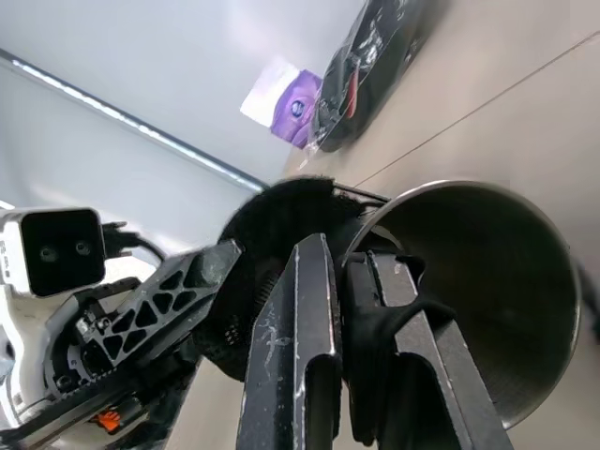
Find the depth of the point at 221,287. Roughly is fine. approximately 12 cm
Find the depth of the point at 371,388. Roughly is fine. approximately 6 cm
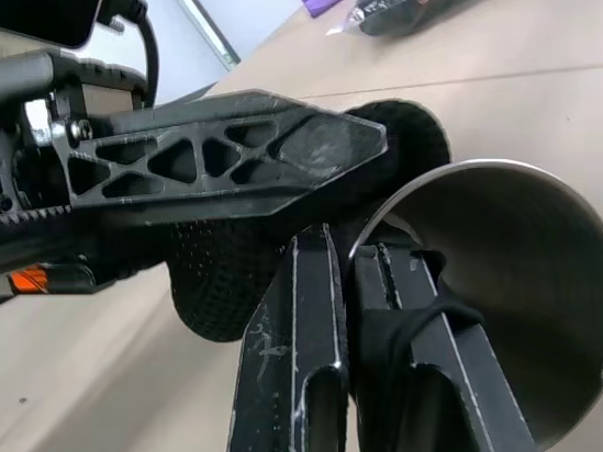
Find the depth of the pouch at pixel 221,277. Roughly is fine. approximately 11 cm
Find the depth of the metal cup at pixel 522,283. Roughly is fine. approximately 11 cm
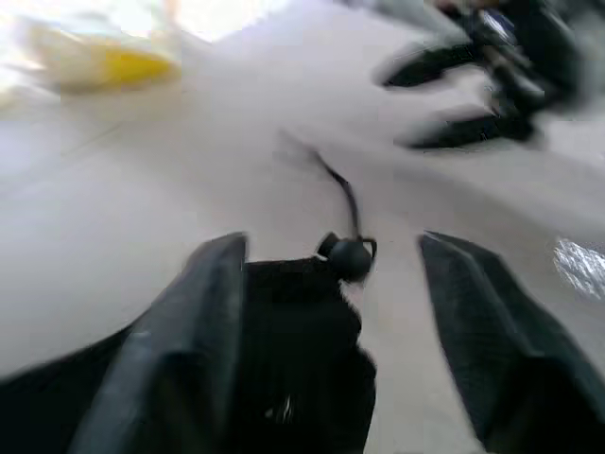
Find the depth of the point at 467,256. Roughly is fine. approximately 8 cm
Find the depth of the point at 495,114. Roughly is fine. approximately 20 cm
